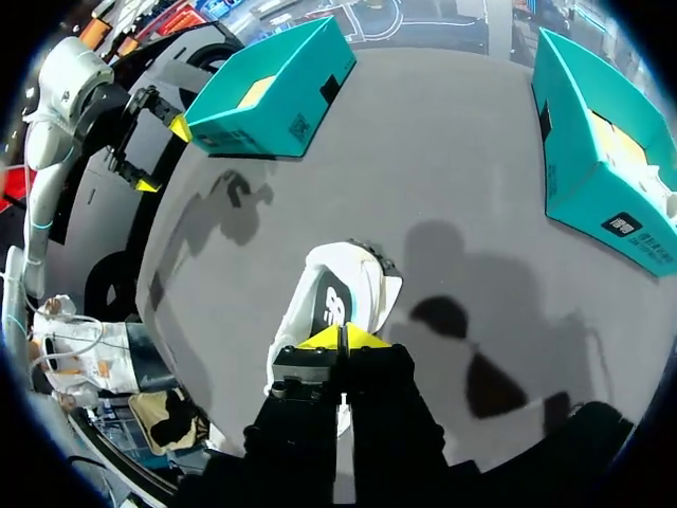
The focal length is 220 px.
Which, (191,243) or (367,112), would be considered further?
(191,243)

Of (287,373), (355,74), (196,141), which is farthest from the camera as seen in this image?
(196,141)

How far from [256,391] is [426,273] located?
1.088 ft

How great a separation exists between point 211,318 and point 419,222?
41.4 centimetres

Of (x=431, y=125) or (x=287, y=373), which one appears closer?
(x=287, y=373)

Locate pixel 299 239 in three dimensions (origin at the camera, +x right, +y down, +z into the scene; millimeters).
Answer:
(-66, -6, 335)

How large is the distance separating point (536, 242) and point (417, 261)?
0.167 meters

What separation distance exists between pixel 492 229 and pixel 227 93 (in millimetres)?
724

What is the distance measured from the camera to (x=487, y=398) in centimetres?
18.6

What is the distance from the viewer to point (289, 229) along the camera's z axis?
0.347 meters

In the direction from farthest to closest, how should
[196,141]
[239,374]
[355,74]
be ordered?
1. [196,141]
2. [355,74]
3. [239,374]

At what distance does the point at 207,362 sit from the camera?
0.357m

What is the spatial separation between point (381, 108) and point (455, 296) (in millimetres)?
323

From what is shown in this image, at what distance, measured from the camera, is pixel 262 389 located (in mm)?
299

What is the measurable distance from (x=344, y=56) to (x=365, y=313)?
19.44 inches

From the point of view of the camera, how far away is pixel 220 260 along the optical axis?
397mm

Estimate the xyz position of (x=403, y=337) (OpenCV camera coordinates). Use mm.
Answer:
(72, 112, 247)

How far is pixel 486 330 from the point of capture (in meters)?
0.212

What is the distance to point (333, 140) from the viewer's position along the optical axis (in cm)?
35.8

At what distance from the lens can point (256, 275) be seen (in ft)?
1.153

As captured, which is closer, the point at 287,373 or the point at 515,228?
the point at 287,373

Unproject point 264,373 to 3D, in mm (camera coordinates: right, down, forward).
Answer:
(-127, 209, 305)

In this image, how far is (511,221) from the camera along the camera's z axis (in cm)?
22.6
